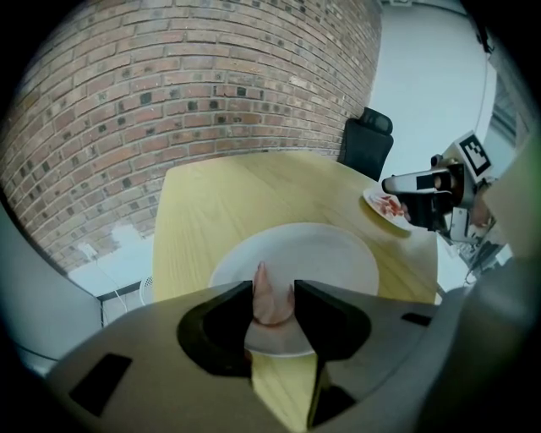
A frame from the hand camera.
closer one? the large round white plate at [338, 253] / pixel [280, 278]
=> Pixel [280, 278].
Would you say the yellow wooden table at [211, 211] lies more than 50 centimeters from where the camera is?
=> No.
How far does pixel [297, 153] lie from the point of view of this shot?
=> 50.5 centimeters.
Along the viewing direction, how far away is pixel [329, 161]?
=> 47.9 centimeters.
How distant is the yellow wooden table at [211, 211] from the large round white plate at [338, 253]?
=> 18.7 centimeters.
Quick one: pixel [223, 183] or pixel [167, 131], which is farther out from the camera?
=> Pixel [167, 131].
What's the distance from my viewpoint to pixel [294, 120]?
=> 63.6 centimeters.
